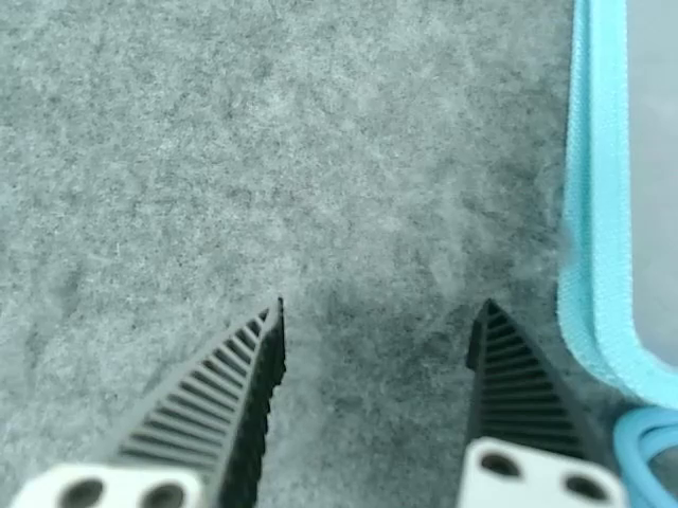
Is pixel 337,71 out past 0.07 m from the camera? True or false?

True.

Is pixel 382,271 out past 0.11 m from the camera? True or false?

True.

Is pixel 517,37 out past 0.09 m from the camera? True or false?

True.

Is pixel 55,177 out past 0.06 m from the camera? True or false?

True.

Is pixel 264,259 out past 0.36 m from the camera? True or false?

False.

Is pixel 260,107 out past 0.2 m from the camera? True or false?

False.

